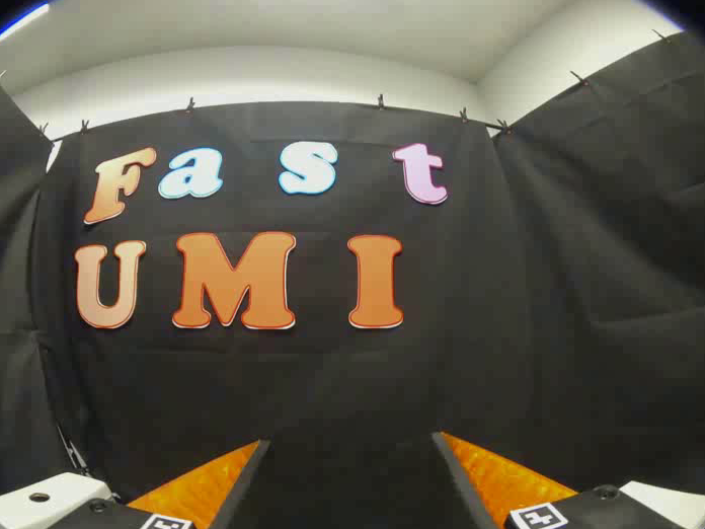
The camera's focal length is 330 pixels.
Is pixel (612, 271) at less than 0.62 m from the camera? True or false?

false

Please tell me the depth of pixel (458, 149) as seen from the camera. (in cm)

125.8 cm

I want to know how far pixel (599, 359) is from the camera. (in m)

0.834 m

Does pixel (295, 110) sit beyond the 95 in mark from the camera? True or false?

false

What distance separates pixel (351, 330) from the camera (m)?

0.963 m

